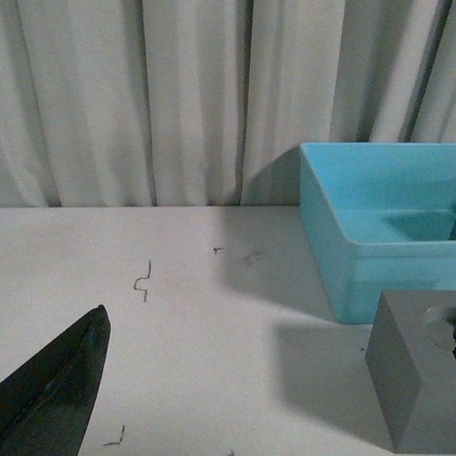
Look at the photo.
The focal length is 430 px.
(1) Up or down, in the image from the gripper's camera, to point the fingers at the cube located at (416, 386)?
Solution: Down.
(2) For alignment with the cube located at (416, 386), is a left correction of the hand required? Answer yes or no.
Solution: No.
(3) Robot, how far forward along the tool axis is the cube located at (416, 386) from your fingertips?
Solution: 10.7 centimetres.
